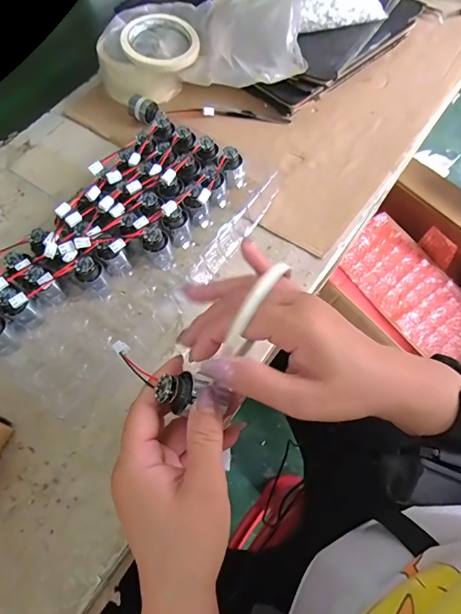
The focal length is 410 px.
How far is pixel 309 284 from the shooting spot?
16.44 inches

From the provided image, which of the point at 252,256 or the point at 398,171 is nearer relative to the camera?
the point at 252,256

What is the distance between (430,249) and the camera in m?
0.993

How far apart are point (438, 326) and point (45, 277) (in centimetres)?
83.5

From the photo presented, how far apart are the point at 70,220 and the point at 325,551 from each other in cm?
40.7

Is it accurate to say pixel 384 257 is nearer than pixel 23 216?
No

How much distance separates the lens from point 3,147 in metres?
0.539

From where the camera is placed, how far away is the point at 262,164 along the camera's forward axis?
48.7 centimetres

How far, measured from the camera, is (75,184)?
499 mm

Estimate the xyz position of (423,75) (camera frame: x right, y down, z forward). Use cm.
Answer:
(26.3, -31.6, 55.6)

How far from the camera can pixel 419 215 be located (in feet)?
3.295

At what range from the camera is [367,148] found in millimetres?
499

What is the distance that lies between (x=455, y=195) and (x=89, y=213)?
0.942 metres

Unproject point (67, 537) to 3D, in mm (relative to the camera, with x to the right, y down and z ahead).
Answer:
(-129, 183, 324)

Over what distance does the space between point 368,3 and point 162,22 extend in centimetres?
26.3

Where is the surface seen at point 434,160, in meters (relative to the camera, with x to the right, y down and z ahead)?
(0.688, -0.494, 1.374)

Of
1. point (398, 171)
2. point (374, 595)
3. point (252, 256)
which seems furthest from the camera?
point (398, 171)

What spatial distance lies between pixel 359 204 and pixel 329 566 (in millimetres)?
368

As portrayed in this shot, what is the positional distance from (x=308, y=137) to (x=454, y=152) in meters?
1.181

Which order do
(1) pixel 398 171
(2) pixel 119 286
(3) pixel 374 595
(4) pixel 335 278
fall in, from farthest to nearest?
(4) pixel 335 278, (1) pixel 398 171, (2) pixel 119 286, (3) pixel 374 595

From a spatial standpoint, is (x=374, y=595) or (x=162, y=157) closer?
(x=374, y=595)

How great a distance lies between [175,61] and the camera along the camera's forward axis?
0.498m

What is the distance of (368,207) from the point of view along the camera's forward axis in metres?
0.466
